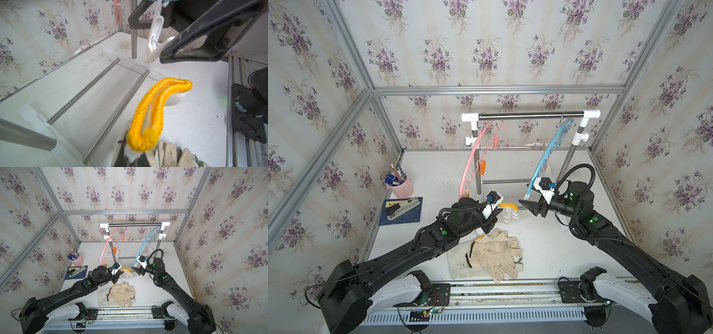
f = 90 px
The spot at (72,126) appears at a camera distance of 296 millimeters.
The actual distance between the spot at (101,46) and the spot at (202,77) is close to 574 millimeters.
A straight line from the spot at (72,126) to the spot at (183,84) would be 340 millimeters long.
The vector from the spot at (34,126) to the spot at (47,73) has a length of 317 millimeters.
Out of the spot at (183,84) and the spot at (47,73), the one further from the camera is the spot at (47,73).
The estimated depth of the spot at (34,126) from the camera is 256 millimeters.
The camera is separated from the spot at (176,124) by 291 millimeters.
